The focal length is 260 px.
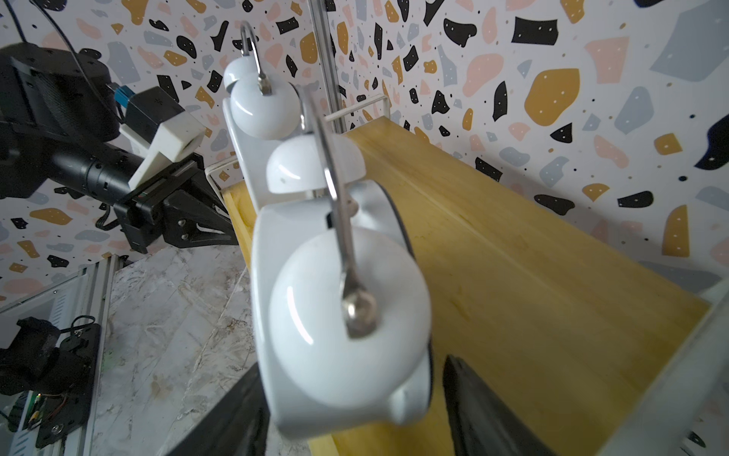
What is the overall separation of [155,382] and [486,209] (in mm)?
616

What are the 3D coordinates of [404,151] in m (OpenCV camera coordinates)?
(0.045, -0.069, 0.254)

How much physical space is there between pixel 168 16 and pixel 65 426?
2.417ft

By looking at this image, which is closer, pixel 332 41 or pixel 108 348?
pixel 108 348

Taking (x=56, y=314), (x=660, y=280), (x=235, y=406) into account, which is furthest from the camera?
(x=56, y=314)

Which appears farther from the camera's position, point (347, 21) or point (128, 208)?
point (347, 21)

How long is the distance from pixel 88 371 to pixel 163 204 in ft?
1.631

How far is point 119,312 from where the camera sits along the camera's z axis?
58.1cm

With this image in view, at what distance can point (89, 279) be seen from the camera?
0.661 m

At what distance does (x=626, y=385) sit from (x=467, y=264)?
0.082 metres

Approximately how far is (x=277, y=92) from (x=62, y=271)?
0.926 metres

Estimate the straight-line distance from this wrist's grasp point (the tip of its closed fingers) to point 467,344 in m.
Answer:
0.066

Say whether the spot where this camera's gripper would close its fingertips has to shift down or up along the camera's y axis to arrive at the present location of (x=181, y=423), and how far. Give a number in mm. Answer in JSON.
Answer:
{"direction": "down", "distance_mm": 254}

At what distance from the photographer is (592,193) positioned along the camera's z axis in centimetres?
31.4

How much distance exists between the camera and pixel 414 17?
1.395 feet

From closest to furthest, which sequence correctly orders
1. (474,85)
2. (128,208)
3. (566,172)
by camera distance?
(128,208), (566,172), (474,85)

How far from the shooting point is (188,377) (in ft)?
1.537

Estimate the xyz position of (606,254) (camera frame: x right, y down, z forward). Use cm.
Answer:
(14.9, 1.6, 15.3)

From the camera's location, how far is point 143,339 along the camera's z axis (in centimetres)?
53.0

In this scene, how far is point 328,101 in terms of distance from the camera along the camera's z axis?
783 mm

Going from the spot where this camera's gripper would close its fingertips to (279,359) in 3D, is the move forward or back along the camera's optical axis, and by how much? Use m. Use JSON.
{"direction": "back", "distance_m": 0.034}

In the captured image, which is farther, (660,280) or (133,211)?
(133,211)

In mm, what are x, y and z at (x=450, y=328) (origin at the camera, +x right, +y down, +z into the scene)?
(49, 51, 137)

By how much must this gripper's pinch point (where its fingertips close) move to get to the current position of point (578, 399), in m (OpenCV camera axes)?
(0.094, 0.019, 0.015)

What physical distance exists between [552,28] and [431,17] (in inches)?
7.31

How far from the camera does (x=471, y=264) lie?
0.161 m

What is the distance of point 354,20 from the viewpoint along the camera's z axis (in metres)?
0.559
